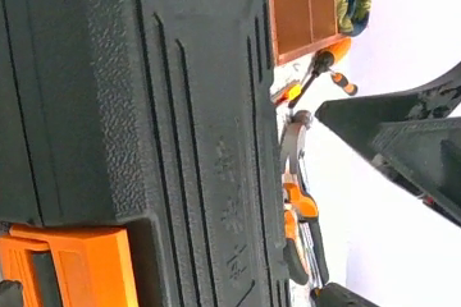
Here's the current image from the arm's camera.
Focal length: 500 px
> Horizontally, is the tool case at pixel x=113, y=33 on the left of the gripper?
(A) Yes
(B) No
A
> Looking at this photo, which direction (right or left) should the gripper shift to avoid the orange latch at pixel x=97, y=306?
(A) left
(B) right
B
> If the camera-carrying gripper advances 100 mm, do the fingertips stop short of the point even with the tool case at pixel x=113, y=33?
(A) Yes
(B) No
B
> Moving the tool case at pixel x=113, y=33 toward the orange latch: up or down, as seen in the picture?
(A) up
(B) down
B
